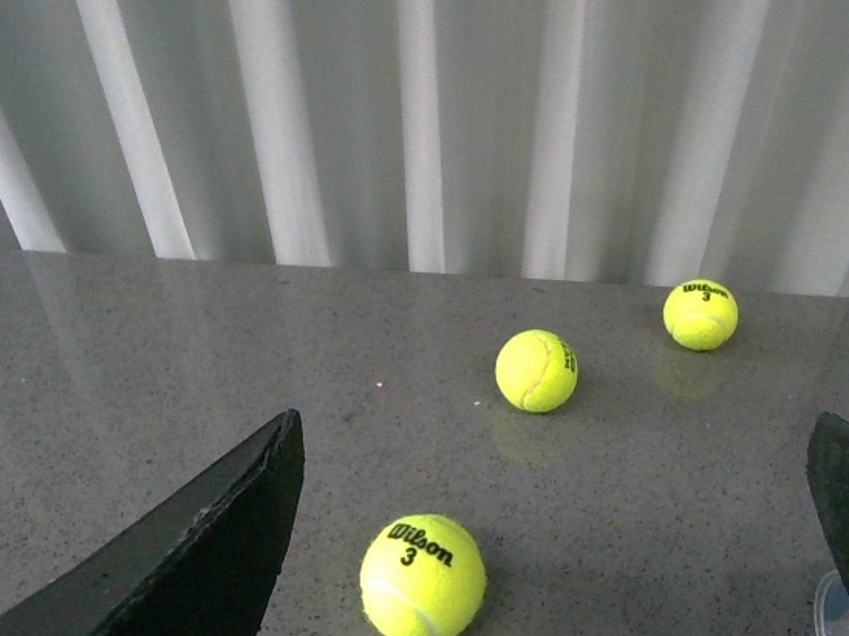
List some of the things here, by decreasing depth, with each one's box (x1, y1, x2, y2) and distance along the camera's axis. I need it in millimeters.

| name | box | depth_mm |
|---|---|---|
| yellow tennis ball | [663, 279, 738, 351] | 574 |
| yellow tennis ball | [495, 330, 578, 413] | 479 |

